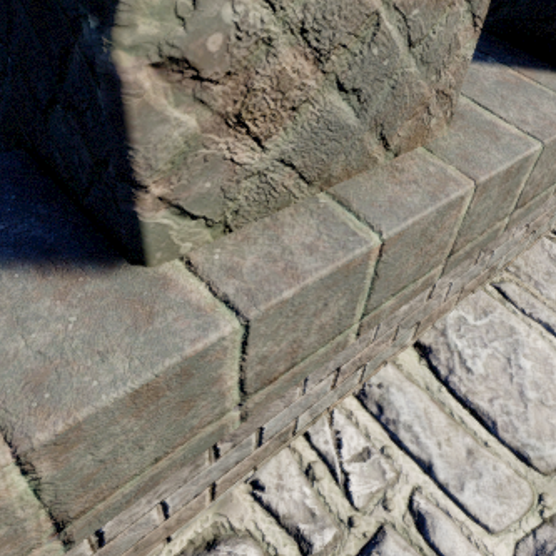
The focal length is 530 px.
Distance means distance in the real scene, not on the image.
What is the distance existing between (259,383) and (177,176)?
682 mm

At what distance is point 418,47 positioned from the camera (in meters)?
1.59

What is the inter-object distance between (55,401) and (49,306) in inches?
10.3

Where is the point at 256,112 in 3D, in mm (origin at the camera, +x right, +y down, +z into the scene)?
(-45, -416, 1348)

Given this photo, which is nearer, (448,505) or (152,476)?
(152,476)

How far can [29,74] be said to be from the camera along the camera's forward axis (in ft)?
4.66

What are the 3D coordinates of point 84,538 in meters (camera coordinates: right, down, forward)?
(-0.48, 0.67, 1.55)

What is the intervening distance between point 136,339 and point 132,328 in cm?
4

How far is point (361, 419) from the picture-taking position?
234cm

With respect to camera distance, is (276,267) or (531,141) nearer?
(276,267)

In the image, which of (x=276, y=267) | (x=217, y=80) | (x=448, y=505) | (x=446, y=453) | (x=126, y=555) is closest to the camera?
(x=217, y=80)

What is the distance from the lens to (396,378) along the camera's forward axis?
2.49m

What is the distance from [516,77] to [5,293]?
7.88 ft

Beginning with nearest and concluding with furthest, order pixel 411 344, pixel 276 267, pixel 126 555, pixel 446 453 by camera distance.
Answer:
1. pixel 276 267
2. pixel 126 555
3. pixel 446 453
4. pixel 411 344

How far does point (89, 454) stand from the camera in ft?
4.29

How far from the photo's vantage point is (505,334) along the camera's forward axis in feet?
8.82

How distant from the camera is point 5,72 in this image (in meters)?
1.57

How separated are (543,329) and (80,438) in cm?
237

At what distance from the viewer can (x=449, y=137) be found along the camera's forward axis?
80.9 inches

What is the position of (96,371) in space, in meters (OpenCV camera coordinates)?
(-0.38, 0.20, 1.27)

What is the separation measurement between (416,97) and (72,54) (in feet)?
3.57

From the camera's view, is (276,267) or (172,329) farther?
(276,267)

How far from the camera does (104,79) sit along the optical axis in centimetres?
110
